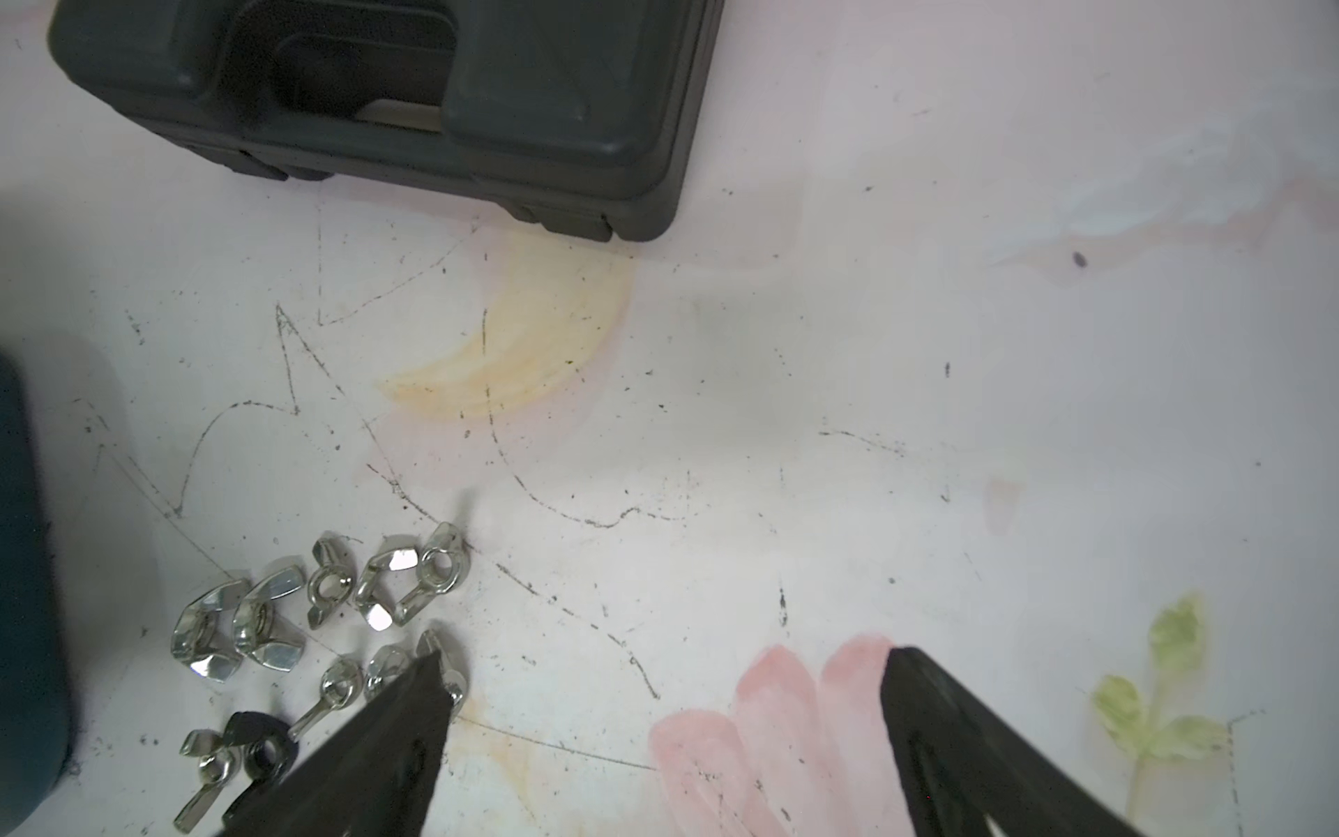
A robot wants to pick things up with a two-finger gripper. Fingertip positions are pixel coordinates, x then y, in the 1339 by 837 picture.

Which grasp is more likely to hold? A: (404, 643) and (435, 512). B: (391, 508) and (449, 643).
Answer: B

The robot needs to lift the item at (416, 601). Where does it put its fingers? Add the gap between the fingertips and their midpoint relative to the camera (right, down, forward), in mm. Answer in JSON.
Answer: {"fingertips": [[402, 514], [438, 642]], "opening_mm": 50, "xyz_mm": [-99, 64, 193]}

